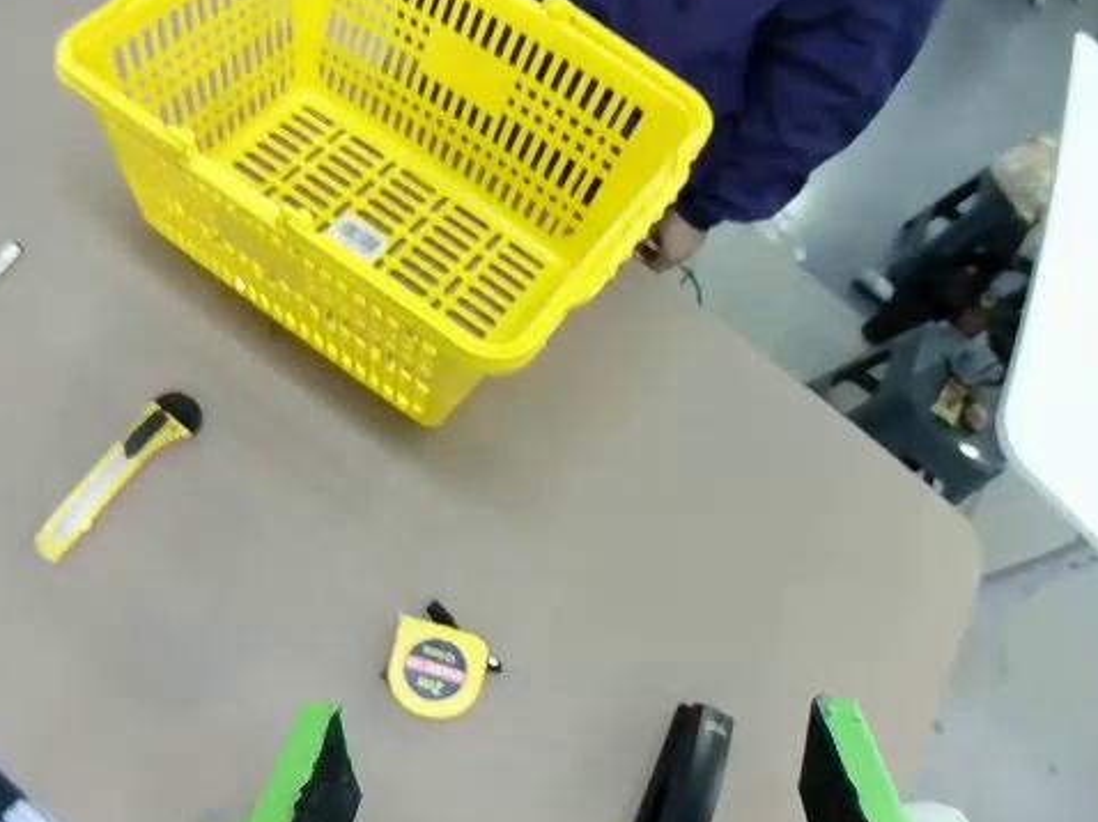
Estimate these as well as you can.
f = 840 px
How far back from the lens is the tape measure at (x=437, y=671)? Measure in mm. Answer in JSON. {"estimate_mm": 498}
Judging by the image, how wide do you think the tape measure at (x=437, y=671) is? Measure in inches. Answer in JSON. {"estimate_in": 2.5}
